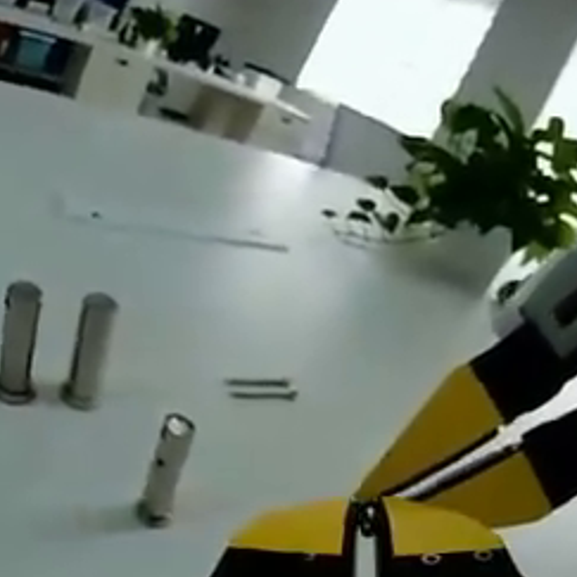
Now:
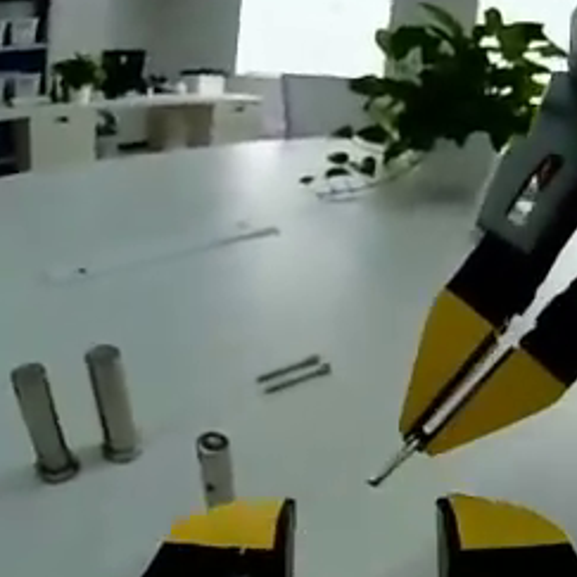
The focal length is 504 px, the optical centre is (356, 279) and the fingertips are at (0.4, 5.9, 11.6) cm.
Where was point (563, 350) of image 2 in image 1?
[560, 468]
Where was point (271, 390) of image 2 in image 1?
[237, 396]
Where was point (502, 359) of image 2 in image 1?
[499, 455]
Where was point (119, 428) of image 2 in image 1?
[88, 376]
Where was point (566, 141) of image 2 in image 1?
out of view
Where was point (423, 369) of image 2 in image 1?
[418, 436]
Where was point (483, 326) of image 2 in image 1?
[493, 416]
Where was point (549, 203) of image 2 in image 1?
out of view
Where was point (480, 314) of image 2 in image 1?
[494, 403]
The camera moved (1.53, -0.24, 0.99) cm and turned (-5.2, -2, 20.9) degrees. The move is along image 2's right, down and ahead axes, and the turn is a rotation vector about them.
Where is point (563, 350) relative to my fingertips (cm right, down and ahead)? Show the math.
Match in image 1: (560, 468)
Lens distortion: too large to triangulate
Depth ≈ 13.8 cm
Right of the camera ≈ 6.1 cm
Down from the camera ≈ 2.1 cm
From the fingertips = (right, down, depth) − fingertips = (6.1, 2.1, 13.8) − (0.4, 5.9, 11.6) = (5.7, -3.8, 2.2) cm
Between the fingers? no
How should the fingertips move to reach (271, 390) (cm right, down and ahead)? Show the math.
Match in image 1: (237, 396)
Lens distortion: small
With the camera's turn undone = (237, 396) rotated by (5.2, 2, -20.9) degrees = (297, 380)
Disparity in x = 297 − 271 = 26 px
Pixels from centre = 297 − 356 = -59 px
Depth = (focal length × move right − pixels from centre × move ahead) ÷ disparity = (504 × 1.53 − (-59) × 0.99) ÷ 26 = (771.12 − (-58.41)) ÷ 26 = 829.53 ÷ 26 = 31.9 cm
Right of the camera ≈ -5.5 cm
Down from the camera ≈ 7.2 cm
From the fingertips = (right, down, depth) − fingertips = (-5.5, 7.2, 31.9) − (0.4, 5.9, 11.6) = (-5.9, 1.3, 20.3) cm
Between the fingers? no
